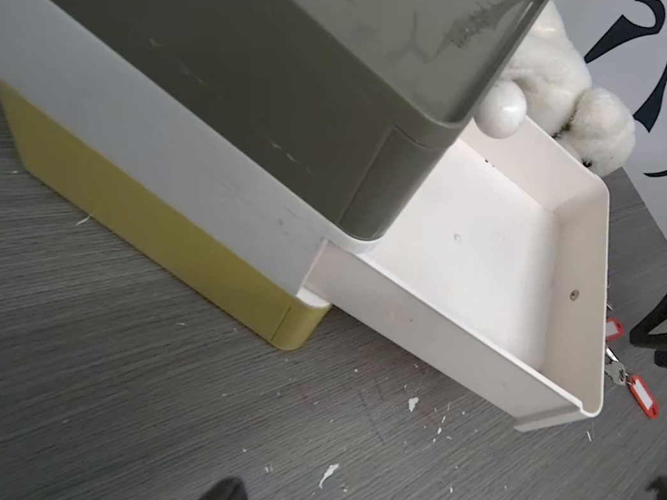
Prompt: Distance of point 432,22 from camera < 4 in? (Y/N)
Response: N

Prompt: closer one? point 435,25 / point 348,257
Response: Point 435,25

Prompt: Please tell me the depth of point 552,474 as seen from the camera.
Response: 12.7 in

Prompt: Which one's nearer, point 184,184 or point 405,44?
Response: Point 405,44

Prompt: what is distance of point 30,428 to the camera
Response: 10.0 in

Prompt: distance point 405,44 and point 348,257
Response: 3.5 in

